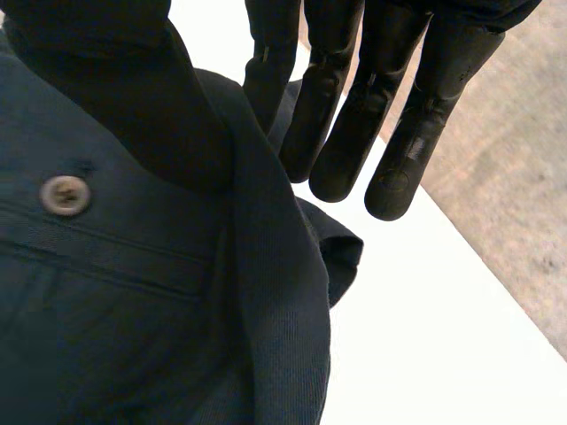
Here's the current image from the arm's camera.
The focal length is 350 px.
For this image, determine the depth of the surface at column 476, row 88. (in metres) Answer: 0.601
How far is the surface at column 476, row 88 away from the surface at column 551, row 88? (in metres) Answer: 0.107
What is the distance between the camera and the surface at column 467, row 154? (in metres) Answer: 0.615
